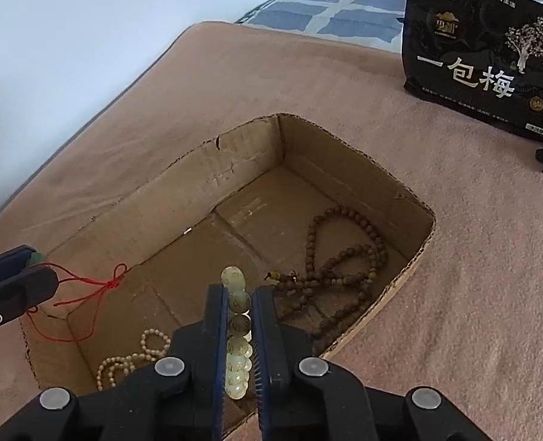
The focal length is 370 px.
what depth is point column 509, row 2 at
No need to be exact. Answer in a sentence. Measured from the camera, point column 509, row 2 is 252mm away.
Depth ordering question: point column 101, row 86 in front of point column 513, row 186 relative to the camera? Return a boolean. False
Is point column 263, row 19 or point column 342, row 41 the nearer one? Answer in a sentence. Of point column 342, row 41 and point column 263, row 19, the one nearer the lens is point column 342, row 41.
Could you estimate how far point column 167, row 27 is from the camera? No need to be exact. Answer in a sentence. The distance from the camera to point column 167, row 27 is 495mm.
